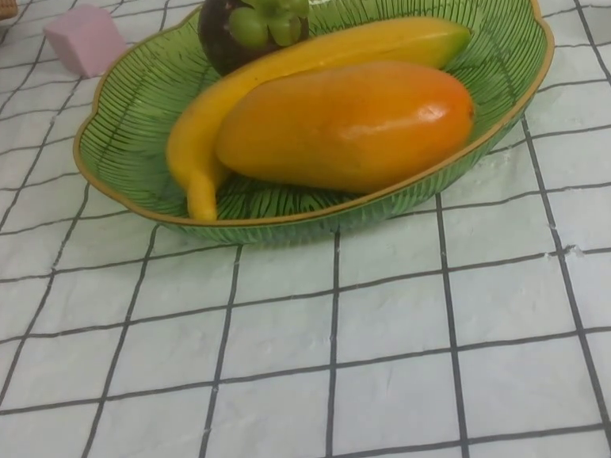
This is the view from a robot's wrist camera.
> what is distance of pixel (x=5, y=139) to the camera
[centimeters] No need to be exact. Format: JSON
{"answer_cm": 49}
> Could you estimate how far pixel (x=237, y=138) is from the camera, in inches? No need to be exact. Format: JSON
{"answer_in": 14}
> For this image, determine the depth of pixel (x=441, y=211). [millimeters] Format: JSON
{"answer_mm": 329}
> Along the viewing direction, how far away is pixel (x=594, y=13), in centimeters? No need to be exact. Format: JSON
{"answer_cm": 42}
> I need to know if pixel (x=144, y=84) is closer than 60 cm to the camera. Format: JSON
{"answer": true}
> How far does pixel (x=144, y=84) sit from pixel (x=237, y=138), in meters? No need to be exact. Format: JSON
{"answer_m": 0.13}
